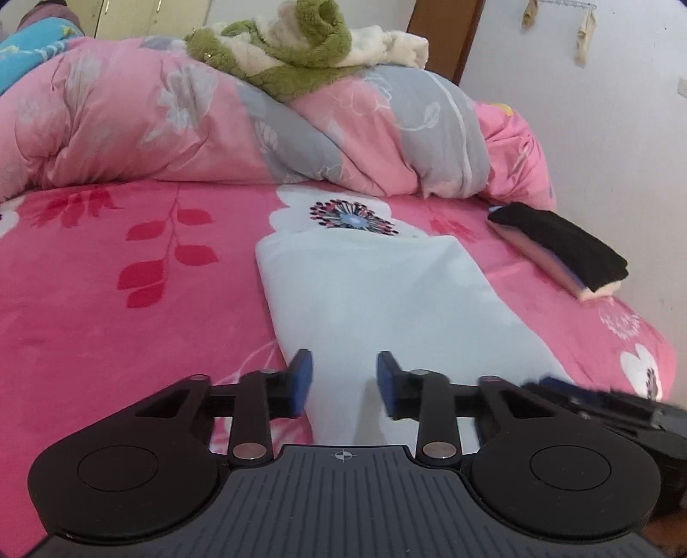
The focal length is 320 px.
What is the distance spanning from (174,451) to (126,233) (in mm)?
339

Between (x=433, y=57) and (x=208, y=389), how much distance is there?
2.578 m

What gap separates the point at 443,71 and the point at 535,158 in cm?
164.5

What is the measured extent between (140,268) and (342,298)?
199 mm

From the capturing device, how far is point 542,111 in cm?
128.1

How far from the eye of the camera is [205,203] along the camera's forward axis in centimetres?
40.6

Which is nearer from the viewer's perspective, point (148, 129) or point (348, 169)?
point (148, 129)

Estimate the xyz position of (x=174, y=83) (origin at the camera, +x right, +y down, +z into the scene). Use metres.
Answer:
(-0.244, -0.286, 0.350)

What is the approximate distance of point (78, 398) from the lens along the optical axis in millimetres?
142

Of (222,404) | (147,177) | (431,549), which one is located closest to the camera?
(431,549)

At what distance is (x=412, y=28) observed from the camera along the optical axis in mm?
2045

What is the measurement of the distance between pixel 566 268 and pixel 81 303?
683 millimetres

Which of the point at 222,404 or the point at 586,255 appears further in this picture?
the point at 586,255

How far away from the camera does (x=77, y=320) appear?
7.46 inches

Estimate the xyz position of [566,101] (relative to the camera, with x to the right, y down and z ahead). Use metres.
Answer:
(1.116, -0.909, 1.139)

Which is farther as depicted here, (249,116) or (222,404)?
(249,116)

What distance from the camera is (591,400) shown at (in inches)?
5.61

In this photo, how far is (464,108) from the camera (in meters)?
0.546

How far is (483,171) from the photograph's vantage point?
65.0 centimetres

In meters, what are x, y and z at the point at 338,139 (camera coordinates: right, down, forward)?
(-0.009, -0.229, 0.479)

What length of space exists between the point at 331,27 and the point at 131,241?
1.262 feet

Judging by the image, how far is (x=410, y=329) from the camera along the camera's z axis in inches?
9.50

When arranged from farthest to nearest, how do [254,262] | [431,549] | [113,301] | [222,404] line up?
[254,262], [113,301], [222,404], [431,549]
